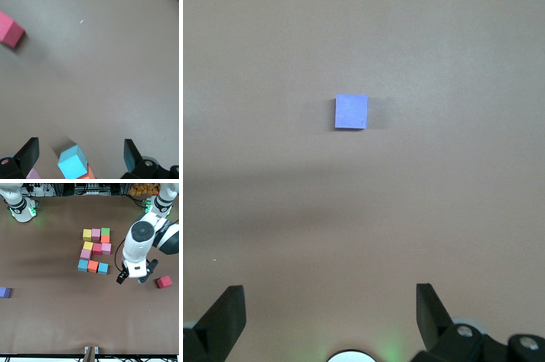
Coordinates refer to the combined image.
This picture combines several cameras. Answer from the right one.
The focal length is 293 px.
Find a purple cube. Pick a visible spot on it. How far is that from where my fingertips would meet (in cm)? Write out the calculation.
Where the fingertips would meet: at (331, 288), depth ≈ 16.4 cm
Purple cube: at (350, 112), depth ≈ 55.0 cm
Ahead = object depth − fingertip depth = 55.0 − 16.4 = 38.6 cm
Right of the fingertips ≈ 1.1 cm
Down from the fingertips ≈ -19.1 cm
Straight-line distance = √(ahead² + right² + down²) = √(38.6² + 1.1² + (-19.1)²) = 43.1 cm
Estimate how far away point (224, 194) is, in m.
0.646
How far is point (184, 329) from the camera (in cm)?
10.8
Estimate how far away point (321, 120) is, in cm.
61.0
